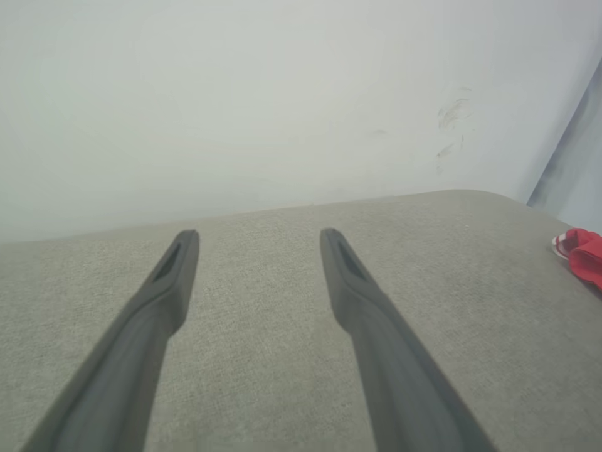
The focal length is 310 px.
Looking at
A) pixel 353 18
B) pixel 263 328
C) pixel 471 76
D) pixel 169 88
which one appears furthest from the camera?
pixel 471 76

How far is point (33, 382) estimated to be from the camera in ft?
0.58

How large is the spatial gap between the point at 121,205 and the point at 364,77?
1.611ft

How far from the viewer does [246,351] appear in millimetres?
222

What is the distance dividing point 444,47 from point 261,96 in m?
0.40

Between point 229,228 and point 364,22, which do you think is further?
point 364,22

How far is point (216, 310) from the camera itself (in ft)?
0.82

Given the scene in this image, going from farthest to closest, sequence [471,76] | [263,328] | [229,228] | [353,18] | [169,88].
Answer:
[471,76] > [353,18] > [169,88] > [229,228] > [263,328]

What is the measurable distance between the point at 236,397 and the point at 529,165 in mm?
1112

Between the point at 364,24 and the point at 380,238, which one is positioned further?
the point at 364,24

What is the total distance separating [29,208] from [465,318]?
0.58 meters

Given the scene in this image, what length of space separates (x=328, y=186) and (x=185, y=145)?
1.012ft

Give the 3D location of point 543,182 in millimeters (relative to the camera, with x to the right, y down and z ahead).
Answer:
(792, -142, 1055)

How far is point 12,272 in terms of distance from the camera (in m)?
0.26

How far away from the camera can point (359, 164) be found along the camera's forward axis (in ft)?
2.20

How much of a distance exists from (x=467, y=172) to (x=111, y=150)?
33.25 inches

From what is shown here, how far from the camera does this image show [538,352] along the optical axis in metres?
0.26

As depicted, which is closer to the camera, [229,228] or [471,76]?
[229,228]

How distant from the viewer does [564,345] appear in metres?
0.27

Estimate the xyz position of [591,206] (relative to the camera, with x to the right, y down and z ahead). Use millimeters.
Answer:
(899, -59, 1000)

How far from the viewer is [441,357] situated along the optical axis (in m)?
0.24

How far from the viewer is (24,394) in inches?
6.71

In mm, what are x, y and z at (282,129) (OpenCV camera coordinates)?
(-34, -176, 550)
